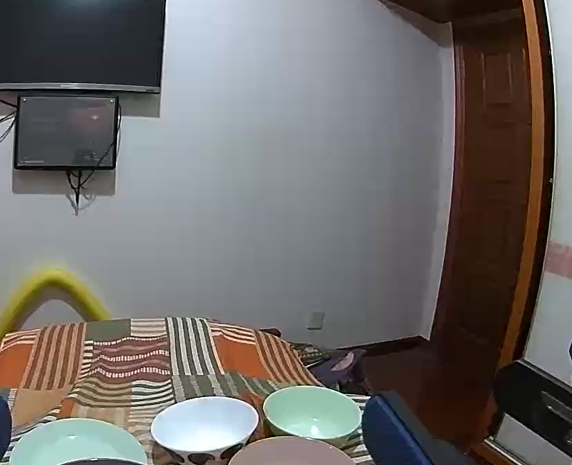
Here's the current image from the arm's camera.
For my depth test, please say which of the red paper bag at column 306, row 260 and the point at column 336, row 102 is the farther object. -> I can't spot any red paper bag.
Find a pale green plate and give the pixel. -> column 77, row 445
